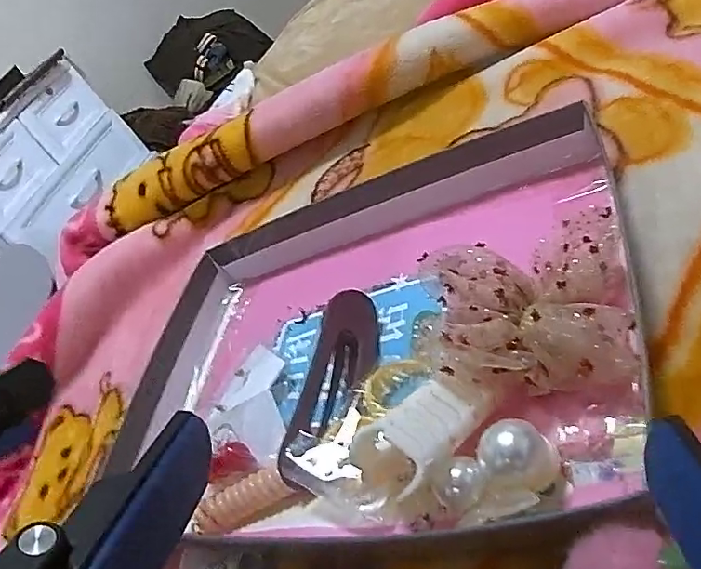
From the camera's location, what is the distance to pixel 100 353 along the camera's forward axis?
0.534 m

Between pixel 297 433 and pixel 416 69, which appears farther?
pixel 416 69

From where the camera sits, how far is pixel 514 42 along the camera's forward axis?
42.8 cm

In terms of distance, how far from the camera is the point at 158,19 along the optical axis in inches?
87.69

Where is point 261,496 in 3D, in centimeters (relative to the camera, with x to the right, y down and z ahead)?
(-4.6, 10.5, 26.9)

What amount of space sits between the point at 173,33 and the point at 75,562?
8.107 ft

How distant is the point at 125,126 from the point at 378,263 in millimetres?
1517

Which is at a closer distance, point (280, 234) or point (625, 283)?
point (625, 283)

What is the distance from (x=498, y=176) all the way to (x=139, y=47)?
224.6 centimetres

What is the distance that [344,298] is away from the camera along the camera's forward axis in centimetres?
30.7

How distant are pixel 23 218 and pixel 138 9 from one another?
4.265 feet

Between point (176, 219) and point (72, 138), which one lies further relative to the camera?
point (72, 138)

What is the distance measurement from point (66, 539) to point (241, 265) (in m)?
0.371

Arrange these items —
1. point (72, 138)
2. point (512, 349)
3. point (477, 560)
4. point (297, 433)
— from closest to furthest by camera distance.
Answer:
point (477, 560) → point (512, 349) → point (297, 433) → point (72, 138)

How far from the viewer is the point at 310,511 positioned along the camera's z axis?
257mm

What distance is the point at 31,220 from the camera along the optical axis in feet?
4.348

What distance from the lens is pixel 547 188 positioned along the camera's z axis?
31.2cm

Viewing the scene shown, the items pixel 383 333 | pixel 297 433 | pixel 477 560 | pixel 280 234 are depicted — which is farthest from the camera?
pixel 280 234

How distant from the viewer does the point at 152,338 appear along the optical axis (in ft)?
1.615

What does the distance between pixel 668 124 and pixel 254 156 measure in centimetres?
37.4

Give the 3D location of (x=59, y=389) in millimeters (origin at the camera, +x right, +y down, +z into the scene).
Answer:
(-302, 107, 526)

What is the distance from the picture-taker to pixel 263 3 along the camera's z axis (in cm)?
285.5

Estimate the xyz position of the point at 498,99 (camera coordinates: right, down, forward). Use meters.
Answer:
(0.113, -0.145, 0.419)
